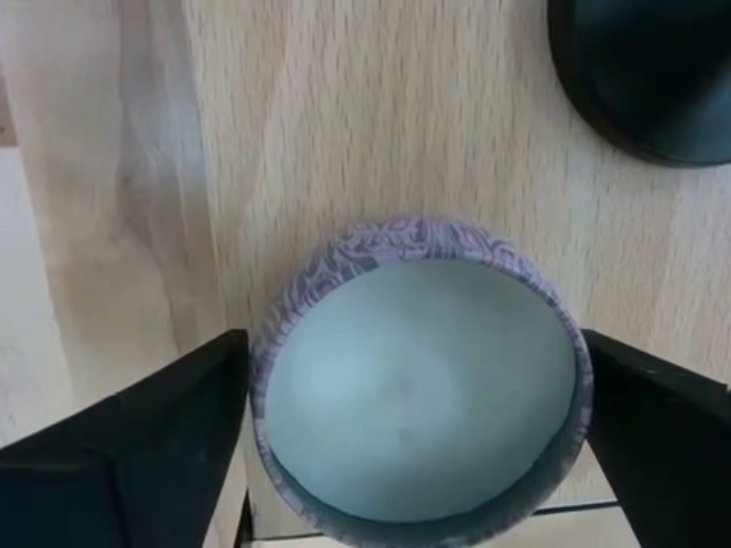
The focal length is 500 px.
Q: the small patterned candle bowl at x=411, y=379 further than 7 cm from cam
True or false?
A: True
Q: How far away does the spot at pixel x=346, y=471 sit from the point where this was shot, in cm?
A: About 10.1 cm
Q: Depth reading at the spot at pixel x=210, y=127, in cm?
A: About 10.6 cm
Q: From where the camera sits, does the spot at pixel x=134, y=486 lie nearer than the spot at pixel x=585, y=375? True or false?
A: True
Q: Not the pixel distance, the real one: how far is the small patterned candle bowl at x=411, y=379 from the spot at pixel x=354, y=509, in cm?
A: About 3.0 cm
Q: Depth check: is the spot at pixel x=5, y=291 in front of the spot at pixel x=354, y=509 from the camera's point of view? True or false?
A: False
